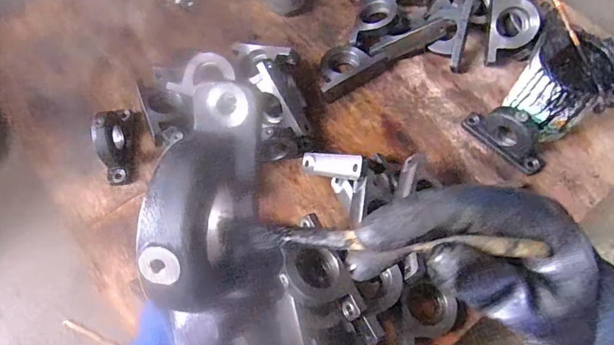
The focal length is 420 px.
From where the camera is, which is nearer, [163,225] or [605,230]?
[163,225]

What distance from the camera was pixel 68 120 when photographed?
0.806 metres

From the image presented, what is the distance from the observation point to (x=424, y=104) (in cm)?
82.6

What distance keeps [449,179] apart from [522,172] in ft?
0.411

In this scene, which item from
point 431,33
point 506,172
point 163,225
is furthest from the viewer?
point 431,33

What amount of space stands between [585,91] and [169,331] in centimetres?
68.8

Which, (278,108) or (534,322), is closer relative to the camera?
(534,322)

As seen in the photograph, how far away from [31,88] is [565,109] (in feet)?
3.207

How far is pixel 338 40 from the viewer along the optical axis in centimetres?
90.1

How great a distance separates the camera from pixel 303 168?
0.778 meters

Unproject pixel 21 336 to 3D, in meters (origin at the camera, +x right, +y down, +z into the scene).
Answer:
(-0.504, 0.290, 0.743)

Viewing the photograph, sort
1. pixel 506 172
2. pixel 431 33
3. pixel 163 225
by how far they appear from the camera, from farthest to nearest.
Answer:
pixel 431 33
pixel 506 172
pixel 163 225

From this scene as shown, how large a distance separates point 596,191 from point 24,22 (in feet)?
3.854

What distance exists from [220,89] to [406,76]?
0.681 m

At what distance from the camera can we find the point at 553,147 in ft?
2.514

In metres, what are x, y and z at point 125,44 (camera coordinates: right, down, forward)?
(-0.379, -0.269, 0.882)

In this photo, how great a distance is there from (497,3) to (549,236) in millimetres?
740

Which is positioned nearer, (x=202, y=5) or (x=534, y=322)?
(x=534, y=322)

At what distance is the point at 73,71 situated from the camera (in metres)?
0.861

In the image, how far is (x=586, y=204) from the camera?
2.408 ft

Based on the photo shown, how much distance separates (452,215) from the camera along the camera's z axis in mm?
197

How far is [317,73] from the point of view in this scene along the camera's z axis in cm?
82.7

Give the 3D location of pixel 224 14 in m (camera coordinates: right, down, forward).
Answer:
(-0.178, -0.342, 0.911)
